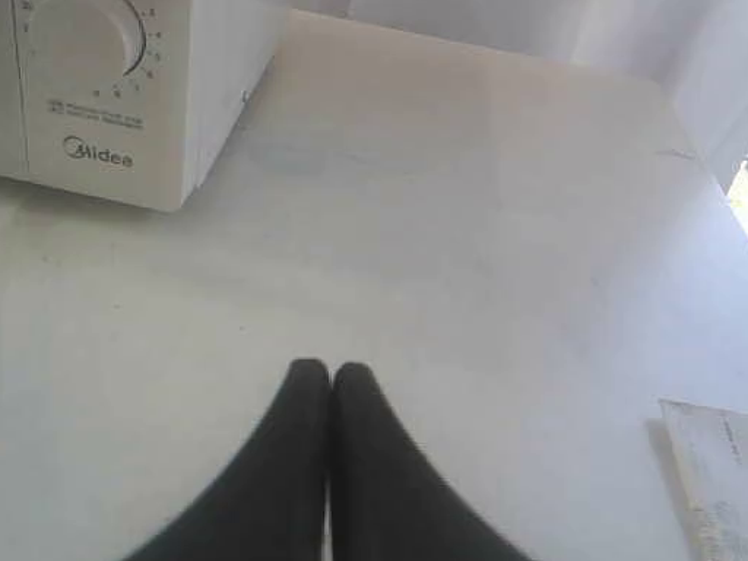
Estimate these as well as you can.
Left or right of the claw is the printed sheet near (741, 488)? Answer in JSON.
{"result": "right"}
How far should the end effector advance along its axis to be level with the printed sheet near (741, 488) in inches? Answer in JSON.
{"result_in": 6.0}
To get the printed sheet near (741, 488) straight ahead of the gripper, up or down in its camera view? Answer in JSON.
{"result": "down"}
